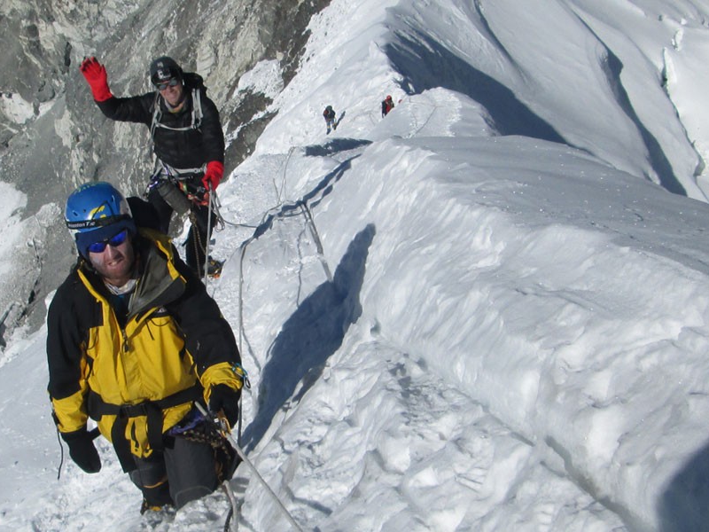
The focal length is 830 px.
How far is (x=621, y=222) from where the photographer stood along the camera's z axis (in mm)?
3480

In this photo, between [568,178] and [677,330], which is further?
[568,178]

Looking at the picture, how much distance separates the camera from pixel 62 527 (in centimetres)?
382

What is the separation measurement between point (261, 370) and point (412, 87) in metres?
6.36

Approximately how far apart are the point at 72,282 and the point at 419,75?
8.34m

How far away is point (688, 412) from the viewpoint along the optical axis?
2.28 metres

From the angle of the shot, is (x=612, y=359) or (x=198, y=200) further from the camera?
(x=198, y=200)

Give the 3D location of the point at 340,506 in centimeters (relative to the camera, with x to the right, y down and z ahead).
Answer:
(-5, 84, 290)

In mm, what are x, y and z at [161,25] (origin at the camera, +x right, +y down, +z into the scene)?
(-4132, -5153, 17465)

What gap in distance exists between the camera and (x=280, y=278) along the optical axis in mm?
5353

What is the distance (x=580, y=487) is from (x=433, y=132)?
5.41 meters

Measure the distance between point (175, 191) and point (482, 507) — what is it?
4.69m

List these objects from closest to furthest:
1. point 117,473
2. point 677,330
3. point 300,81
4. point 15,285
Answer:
point 677,330, point 117,473, point 300,81, point 15,285

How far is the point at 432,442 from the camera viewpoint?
2878 mm

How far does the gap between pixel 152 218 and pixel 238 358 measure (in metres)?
1.65

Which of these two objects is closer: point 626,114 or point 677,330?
point 677,330

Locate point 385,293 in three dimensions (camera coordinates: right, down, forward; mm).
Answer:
(151, 135, 4174)

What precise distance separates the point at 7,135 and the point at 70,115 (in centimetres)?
452

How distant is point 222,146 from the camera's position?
22.5 ft

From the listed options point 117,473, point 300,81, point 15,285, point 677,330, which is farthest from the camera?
point 15,285

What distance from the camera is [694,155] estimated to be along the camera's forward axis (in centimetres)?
1677

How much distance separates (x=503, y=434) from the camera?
2.73m

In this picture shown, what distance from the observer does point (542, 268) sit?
3.32 meters
